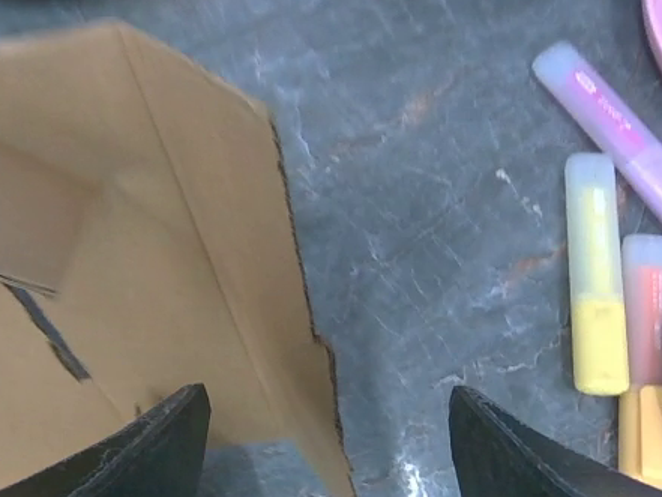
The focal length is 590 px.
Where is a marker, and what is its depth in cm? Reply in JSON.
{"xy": [656, 174], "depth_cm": 27.9}
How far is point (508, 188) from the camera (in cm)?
29.5
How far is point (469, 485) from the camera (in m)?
0.13
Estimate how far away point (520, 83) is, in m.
0.31
